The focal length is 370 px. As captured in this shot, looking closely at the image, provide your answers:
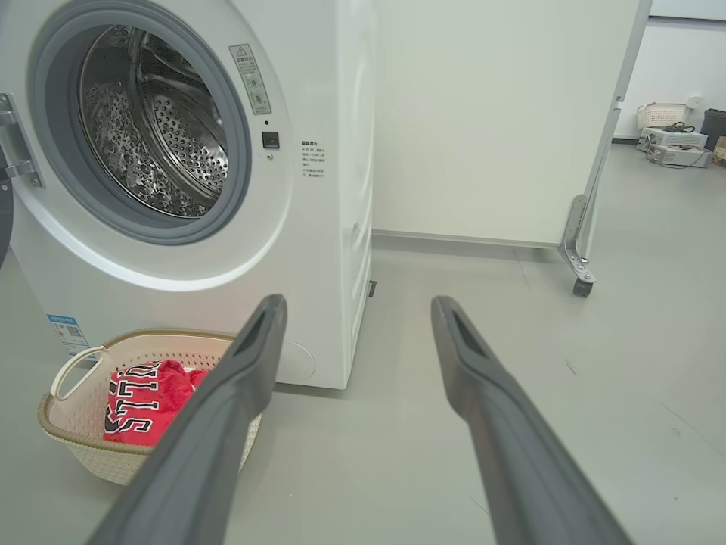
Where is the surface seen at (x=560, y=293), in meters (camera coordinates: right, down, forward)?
(0.560, 0.058, 1.072)

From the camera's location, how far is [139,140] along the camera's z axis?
2.800ft

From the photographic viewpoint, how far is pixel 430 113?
3.441 feet

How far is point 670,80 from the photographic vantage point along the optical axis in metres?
2.804

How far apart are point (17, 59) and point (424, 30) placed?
2.781 feet

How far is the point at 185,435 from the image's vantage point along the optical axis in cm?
6.4

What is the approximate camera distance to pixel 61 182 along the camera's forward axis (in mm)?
563

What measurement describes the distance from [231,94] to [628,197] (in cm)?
204.1

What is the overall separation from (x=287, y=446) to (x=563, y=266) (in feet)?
3.378

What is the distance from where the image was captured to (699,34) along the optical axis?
103.93 inches

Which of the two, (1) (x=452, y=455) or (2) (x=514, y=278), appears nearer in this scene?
(1) (x=452, y=455)

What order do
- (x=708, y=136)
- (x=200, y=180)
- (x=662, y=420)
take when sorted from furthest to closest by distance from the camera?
(x=708, y=136) > (x=200, y=180) > (x=662, y=420)

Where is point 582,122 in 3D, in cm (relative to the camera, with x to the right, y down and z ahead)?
(57.2, -39.3, 100.8)

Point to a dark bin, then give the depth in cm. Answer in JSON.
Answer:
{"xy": [725, 126], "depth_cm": 259.7}

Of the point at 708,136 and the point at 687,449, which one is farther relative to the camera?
the point at 708,136

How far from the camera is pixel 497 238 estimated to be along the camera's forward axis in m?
1.190

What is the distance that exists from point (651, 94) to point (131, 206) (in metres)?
3.606

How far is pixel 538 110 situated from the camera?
1.010 meters
